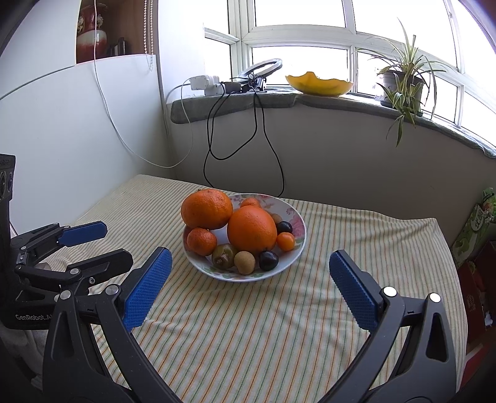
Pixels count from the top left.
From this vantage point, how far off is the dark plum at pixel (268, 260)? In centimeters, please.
Its depth is about 21.0 centimeters.
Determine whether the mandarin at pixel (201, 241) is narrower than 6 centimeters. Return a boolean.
true
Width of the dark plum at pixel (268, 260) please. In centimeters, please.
Somewhere near 2.3 centimeters.
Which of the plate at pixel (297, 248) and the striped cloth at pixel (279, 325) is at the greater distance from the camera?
The plate is deeper.
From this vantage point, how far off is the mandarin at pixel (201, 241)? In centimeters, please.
The mandarin at pixel (201, 241) sits about 22.3 centimeters away.
